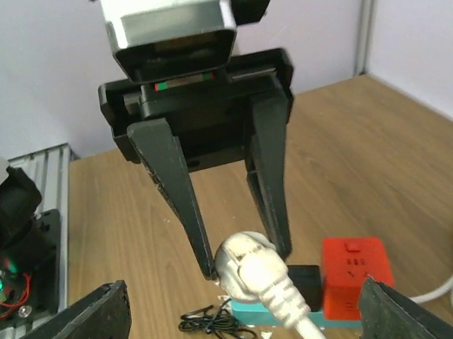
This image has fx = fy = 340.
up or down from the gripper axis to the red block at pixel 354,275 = down
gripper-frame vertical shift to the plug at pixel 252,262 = down 2.2 cm
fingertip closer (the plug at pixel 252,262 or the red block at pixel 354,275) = the plug
